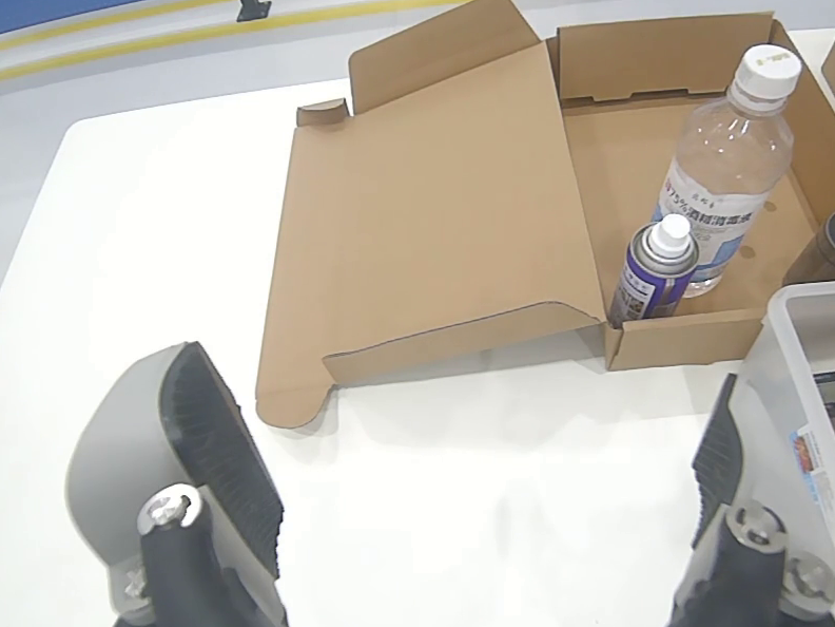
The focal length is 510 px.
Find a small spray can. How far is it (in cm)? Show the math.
Location: (663, 252)
Edges: (625, 264), (687, 283)
Span in the image = √((687 − 625)² + (283 − 264)²) = 65 px
Real span ≈ 4.1 cm
Distance from the camera = focal length × real span ÷ span in the image = 510 × 4.1 ÷ 65 = 32.2 cm
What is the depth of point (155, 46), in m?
2.15
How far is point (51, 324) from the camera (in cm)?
45.3
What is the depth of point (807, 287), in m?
0.29
